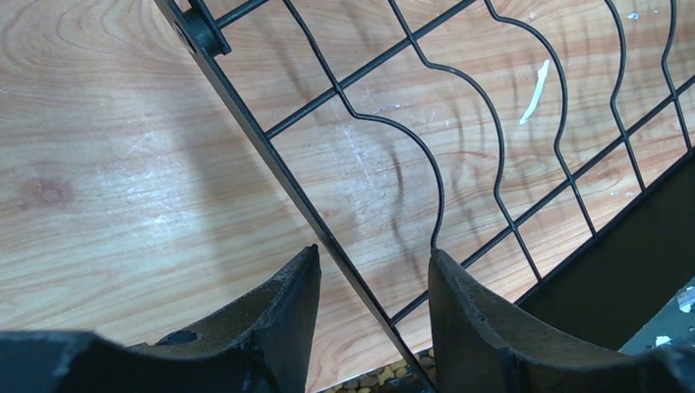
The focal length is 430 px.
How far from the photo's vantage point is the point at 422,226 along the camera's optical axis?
0.196 metres

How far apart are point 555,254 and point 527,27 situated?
117mm

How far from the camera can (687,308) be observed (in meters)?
0.255

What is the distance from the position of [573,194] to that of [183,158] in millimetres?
189

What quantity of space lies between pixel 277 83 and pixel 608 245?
0.163m

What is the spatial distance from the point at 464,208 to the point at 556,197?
0.055m

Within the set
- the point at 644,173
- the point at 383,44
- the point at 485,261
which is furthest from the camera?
the point at 644,173

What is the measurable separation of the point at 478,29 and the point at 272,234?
12.8 centimetres

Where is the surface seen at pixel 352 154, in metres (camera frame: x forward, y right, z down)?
(0.182, 0.002, -0.018)

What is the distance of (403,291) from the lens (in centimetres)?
19.8

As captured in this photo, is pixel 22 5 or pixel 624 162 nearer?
pixel 22 5

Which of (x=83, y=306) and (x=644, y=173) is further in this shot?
(x=644, y=173)

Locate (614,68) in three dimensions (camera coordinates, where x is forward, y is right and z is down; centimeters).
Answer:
(21.2, 13.9, -6.7)

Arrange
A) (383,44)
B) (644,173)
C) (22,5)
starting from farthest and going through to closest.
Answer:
(644,173)
(383,44)
(22,5)

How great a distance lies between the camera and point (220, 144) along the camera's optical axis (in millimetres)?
168

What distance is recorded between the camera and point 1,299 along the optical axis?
0.511 ft

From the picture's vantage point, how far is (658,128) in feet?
0.742

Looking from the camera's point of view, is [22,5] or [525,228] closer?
[22,5]

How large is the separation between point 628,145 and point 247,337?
227mm

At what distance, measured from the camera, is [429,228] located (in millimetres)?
197

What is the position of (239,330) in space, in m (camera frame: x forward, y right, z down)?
(0.080, -0.020, 0.025)

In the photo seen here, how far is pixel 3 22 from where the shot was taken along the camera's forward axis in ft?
0.477

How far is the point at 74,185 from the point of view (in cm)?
15.7
